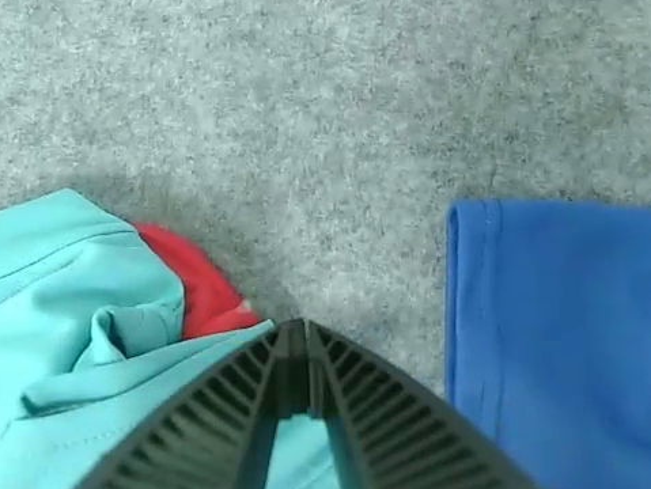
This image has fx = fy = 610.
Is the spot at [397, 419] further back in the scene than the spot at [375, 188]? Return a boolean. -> False
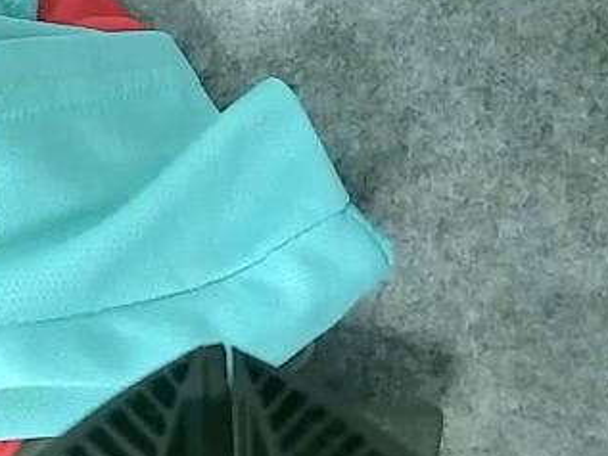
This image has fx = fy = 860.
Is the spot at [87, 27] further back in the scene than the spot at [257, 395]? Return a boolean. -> True
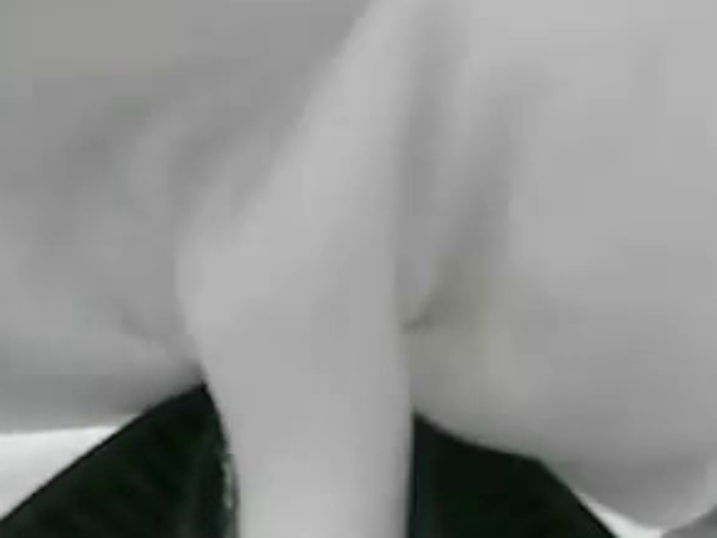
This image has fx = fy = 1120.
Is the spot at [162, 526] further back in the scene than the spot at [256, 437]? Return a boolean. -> False
